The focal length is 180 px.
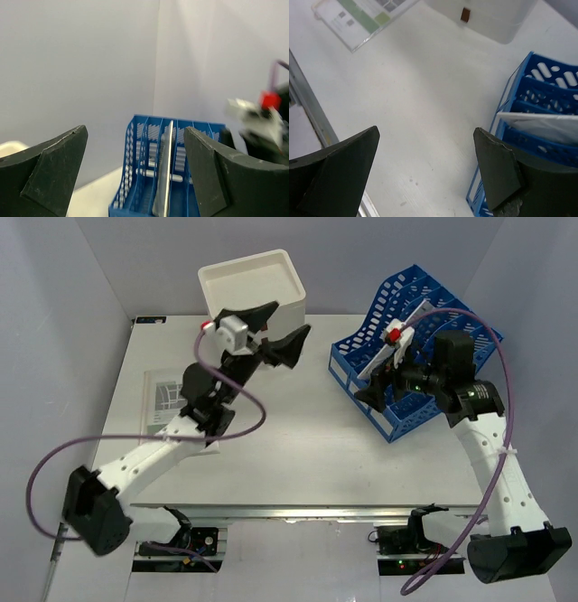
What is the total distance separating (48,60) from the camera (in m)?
0.533

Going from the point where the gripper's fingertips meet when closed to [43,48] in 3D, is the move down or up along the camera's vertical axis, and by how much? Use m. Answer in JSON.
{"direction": "up", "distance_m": 0.196}

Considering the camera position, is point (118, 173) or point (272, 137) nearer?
point (272, 137)

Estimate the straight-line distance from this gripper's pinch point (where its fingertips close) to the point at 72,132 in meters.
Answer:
0.049

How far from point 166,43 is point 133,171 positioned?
568mm

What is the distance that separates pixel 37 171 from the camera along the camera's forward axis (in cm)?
8.2

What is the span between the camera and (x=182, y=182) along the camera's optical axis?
66.5 cm

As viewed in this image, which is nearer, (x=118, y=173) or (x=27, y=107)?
(x=27, y=107)

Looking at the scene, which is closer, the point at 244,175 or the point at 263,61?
the point at 244,175

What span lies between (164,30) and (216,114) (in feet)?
1.425

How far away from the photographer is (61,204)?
0.347 ft

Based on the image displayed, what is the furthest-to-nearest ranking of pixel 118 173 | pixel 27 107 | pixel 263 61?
pixel 118 173 → pixel 263 61 → pixel 27 107

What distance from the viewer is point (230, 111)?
26.6cm

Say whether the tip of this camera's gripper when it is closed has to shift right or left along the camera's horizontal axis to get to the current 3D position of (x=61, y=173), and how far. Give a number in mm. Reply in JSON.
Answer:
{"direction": "left", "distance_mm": 43}

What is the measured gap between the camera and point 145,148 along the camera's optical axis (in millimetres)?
660

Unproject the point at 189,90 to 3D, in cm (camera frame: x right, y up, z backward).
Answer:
(20.9, 8.7, -77.4)

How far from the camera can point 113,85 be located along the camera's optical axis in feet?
2.407

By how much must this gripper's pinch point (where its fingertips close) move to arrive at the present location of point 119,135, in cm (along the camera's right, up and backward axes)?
(-9.4, -9.9, -66.9)

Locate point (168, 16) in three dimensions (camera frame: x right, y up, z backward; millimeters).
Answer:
(119, 410, -771)

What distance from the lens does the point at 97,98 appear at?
2.268 feet

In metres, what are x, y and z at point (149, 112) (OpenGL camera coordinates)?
(0.046, -0.009, -0.943)

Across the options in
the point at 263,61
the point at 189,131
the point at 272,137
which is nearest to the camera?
the point at 189,131

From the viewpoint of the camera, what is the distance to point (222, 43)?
2.118 ft

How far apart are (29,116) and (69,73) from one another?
7.14 inches

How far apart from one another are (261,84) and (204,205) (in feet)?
2.046

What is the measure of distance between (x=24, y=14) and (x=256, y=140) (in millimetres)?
602
